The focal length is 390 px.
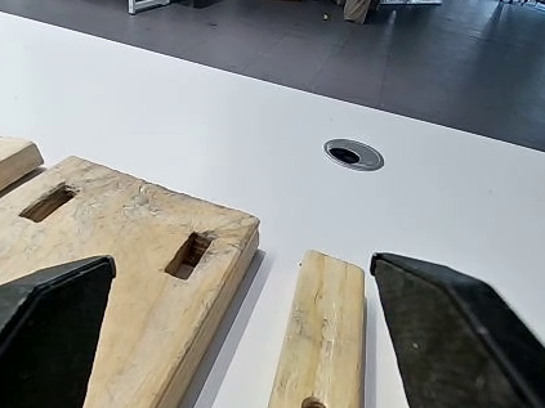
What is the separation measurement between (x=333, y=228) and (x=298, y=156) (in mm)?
102

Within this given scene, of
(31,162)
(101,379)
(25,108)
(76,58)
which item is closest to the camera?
(101,379)

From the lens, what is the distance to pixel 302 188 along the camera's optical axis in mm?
325

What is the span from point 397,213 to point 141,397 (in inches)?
9.67

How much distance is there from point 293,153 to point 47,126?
0.216 m

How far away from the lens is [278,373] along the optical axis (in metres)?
0.162

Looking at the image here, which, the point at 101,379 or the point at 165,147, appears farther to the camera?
the point at 165,147

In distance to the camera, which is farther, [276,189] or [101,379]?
[276,189]

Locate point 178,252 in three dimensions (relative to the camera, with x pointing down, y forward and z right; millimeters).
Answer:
(26, 205, -51)

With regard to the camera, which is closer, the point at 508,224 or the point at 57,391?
the point at 57,391

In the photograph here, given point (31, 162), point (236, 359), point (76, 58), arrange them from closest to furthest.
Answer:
point (236, 359) < point (31, 162) < point (76, 58)

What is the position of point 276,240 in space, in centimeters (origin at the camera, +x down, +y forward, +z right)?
(2.5, 26.7, 0.2)

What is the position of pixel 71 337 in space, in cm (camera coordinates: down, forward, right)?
(2.7, 7.4, -4.0)

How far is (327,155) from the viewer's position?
1.251 ft

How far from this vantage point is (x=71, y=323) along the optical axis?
7.4cm

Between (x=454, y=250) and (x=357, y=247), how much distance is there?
0.249 ft

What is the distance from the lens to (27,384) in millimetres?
59

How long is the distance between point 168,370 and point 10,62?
1.408 ft

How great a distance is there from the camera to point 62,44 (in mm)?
494

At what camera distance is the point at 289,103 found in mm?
465

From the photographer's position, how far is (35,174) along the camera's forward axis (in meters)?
0.276

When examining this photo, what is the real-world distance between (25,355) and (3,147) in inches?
9.98

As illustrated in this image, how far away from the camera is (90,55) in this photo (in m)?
0.482
